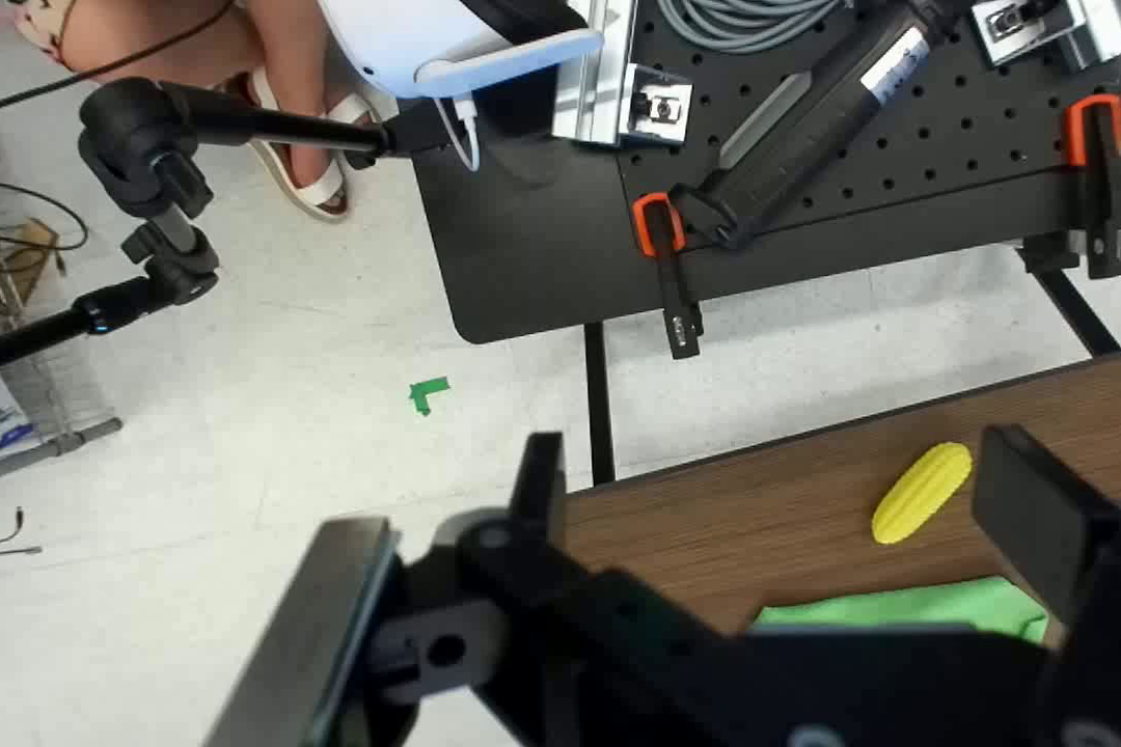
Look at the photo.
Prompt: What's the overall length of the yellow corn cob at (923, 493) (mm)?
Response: approx. 102 millimetres

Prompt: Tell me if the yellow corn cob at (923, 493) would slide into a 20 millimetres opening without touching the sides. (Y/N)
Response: N

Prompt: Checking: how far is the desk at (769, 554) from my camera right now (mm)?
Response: approx. 617 millimetres

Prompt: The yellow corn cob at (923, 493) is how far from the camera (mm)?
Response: approx. 587 millimetres

